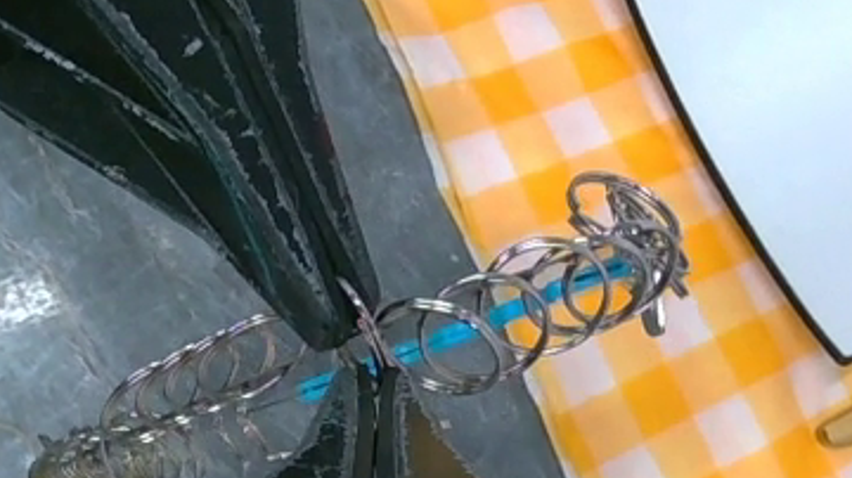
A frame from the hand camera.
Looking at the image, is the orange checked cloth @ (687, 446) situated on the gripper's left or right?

Right

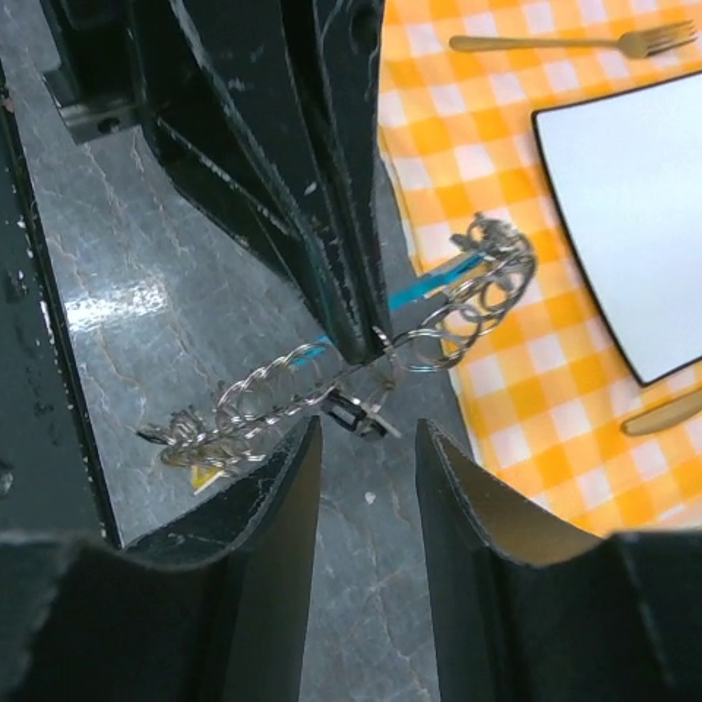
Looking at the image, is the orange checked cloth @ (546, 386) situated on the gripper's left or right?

Right

